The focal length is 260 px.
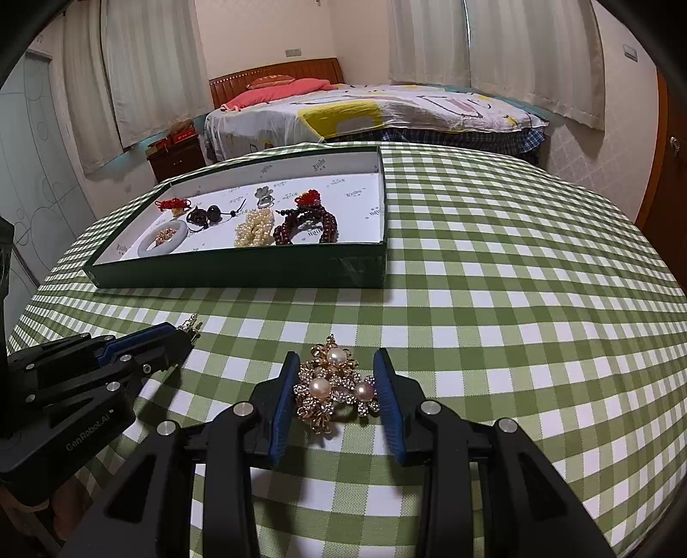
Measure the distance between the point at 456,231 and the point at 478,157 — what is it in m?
0.345

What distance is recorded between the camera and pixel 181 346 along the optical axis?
0.459 ft

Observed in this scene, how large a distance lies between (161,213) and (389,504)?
43.8 cm

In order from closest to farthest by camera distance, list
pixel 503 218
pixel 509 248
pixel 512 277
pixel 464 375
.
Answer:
1. pixel 464 375
2. pixel 512 277
3. pixel 509 248
4. pixel 503 218

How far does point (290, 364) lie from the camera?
10.9 centimetres

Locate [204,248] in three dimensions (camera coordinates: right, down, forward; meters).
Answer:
(-0.126, -0.045, 0.232)

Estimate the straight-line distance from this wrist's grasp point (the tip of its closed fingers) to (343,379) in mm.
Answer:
12

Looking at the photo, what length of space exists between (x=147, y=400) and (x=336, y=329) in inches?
5.12

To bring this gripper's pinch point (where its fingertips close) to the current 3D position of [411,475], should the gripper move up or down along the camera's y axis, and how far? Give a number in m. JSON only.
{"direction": "down", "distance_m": 0.041}

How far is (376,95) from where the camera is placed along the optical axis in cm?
78.2

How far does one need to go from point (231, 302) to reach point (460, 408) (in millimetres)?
157

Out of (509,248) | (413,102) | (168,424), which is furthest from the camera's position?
(413,102)

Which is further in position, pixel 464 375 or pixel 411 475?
pixel 464 375

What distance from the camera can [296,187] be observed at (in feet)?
0.973

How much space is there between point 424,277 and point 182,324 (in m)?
0.172

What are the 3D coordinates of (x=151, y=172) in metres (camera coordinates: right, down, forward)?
(-1.720, -1.151, 1.835)

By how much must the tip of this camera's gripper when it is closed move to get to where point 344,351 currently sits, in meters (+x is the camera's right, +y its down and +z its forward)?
(0.003, -0.009, -0.004)

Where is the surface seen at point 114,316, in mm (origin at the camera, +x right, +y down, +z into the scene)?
(-207, 21, 184)

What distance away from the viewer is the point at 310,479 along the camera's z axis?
9.4 cm

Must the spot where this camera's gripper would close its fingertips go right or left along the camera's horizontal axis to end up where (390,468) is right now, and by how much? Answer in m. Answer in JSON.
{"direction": "right", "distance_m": 0.023}

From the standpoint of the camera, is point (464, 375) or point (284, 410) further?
point (464, 375)

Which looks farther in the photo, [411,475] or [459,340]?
[459,340]

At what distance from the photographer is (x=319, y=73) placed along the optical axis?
2021 mm

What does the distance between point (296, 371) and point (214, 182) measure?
34.0 centimetres

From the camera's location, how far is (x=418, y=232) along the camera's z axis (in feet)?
0.681

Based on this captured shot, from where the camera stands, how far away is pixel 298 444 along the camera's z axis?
106 mm

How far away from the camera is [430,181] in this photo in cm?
28.0
